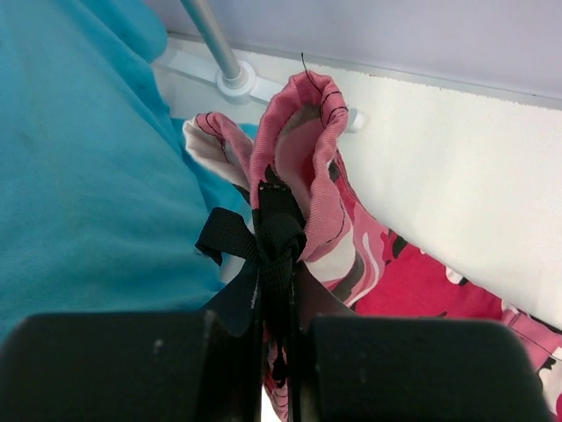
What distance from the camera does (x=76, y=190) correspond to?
21.3 cm

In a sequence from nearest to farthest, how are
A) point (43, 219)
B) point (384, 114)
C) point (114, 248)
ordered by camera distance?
point (43, 219) → point (114, 248) → point (384, 114)

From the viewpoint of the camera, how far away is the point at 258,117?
49.9 cm

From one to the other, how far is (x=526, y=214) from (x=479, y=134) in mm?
121

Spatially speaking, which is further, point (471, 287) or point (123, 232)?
point (471, 287)

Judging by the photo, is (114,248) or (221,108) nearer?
(114,248)

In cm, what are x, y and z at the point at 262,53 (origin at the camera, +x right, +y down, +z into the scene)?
(-2.8, -24.1, 52.0)

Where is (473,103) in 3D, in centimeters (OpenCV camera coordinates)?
(26.4, -15.0, 47.0)

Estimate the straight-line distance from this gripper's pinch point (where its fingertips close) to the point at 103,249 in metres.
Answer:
0.125

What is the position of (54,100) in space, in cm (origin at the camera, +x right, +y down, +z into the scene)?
(-15.0, -7.4, 22.5)

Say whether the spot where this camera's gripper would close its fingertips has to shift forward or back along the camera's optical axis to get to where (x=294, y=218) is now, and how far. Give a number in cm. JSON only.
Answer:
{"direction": "back", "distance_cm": 2.2}

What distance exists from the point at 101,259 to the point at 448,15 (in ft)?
1.355

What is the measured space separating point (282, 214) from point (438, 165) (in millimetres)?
404

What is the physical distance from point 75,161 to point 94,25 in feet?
0.593

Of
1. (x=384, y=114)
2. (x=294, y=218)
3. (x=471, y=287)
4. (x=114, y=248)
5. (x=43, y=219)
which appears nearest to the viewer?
(x=294, y=218)

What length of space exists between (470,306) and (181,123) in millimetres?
455

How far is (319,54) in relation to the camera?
504 millimetres

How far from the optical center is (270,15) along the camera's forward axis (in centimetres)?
44.8

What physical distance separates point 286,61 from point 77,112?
344 mm

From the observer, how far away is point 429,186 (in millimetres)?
459

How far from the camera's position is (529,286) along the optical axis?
0.427 meters

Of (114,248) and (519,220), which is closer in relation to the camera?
(114,248)

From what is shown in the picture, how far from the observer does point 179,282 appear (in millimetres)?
294

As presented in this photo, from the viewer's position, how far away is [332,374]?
0.109 feet

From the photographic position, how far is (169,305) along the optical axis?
0.263m

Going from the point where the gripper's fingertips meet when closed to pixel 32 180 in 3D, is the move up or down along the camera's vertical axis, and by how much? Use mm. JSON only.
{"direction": "up", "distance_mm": 36}

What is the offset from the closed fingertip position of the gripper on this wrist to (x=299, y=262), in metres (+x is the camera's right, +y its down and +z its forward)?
(0.009, -0.001, -0.028)
